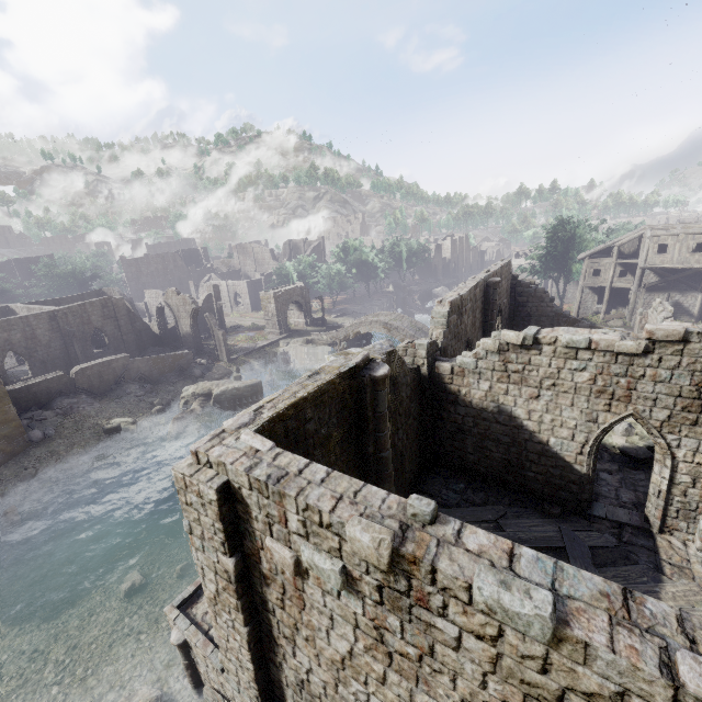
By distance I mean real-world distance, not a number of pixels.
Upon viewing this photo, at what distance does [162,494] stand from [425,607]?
23398 millimetres

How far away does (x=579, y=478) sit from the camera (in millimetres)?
12172

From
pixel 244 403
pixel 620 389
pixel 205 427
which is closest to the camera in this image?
pixel 620 389

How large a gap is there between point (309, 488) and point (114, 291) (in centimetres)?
5249

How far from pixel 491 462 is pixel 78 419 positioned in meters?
29.9

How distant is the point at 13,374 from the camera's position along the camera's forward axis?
122 feet

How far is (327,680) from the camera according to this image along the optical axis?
6055 mm

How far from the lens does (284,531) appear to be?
210 inches

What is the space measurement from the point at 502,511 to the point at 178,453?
23103mm

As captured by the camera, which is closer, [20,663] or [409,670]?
[409,670]

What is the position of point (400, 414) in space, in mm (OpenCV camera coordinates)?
(1797, 2271, 12641)

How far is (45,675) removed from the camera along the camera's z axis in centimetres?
1234

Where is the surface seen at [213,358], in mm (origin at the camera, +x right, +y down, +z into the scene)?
(-16251, 842, 41438)

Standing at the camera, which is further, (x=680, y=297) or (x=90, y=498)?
(x=680, y=297)

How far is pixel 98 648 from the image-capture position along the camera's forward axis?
13078 millimetres

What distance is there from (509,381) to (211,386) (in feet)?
85.2

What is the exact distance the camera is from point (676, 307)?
34531 millimetres

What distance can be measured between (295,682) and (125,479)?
2170 cm

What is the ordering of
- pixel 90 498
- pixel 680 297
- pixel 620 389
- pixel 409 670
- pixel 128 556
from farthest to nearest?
pixel 680 297, pixel 90 498, pixel 128 556, pixel 620 389, pixel 409 670

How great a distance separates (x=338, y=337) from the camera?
47.0m

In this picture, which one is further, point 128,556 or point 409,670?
point 128,556

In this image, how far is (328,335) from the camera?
4762cm

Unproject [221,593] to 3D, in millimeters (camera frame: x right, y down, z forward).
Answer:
(-2516, 4702, 6793)
